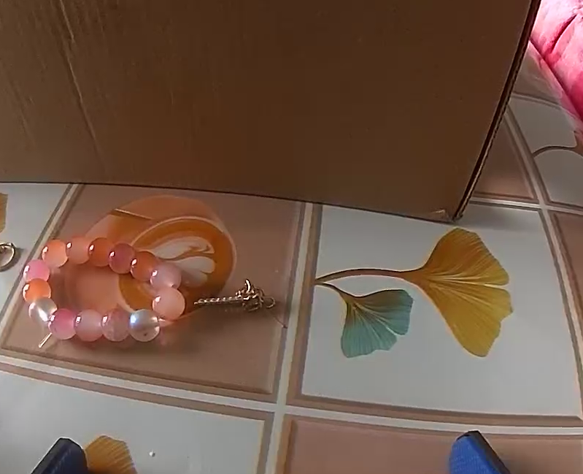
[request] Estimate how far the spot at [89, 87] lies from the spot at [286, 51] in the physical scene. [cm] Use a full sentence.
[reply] The estimated distance from the spot at [89, 87] to the spot at [286, 51] is 7.0 cm.
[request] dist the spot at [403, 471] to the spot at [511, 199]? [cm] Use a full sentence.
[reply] A string stretched from the spot at [403, 471] to the spot at [511, 199] would measure 12.4 cm.
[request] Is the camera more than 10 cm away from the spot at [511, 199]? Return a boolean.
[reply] True
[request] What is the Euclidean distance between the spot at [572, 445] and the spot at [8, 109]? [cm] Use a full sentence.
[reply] Measured point to point, the spot at [572, 445] and the spot at [8, 109] are 23.3 cm apart.
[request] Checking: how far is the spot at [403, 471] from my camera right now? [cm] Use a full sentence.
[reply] The distance from the camera to the spot at [403, 471] comes out to 10.5 cm.
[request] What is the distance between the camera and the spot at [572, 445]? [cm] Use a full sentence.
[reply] From the lens, the spot at [572, 445] is about 10.7 cm away.
